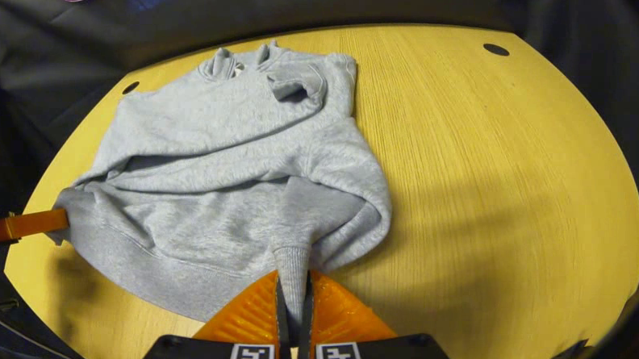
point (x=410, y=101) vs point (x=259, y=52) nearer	point (x=410, y=101)
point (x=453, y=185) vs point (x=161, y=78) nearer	point (x=453, y=185)
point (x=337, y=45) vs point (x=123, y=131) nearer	point (x=123, y=131)
